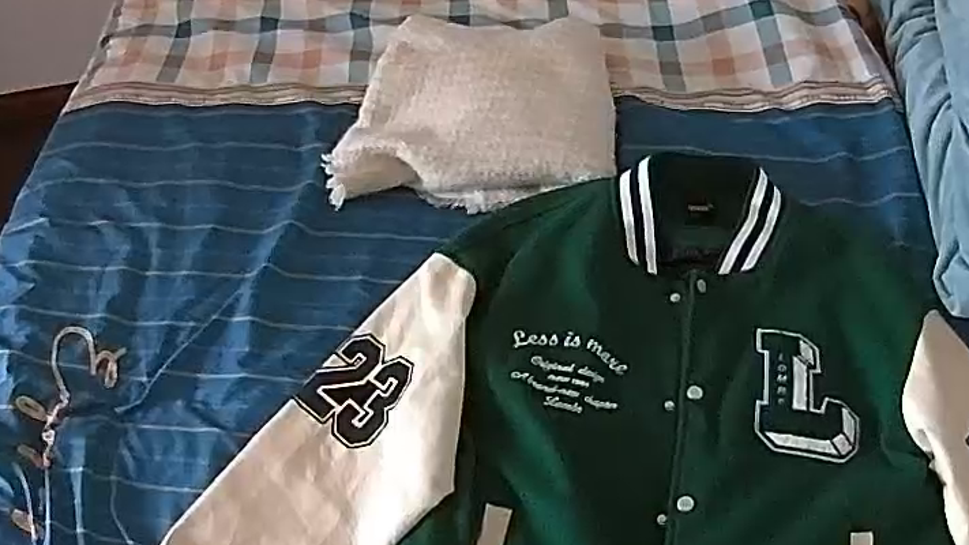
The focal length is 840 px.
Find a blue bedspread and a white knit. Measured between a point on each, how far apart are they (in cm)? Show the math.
Blue bedspread: at (175, 267), depth ≈ 90.2 cm
White knit: at (469, 113), depth ≈ 94.0 cm
Offset across the image ≈ 38.7 cm
Depth offset = 94.0 - 90.2 = 3.8 cm
Distance = √(offset across the image² + depth offset²) = √(38.7² + 3.8²) = 38.9 cm
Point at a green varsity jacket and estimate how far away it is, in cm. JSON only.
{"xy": [652, 458], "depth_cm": 79.1}
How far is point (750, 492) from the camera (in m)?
0.76
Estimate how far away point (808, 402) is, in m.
0.81
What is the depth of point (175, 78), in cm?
105.0
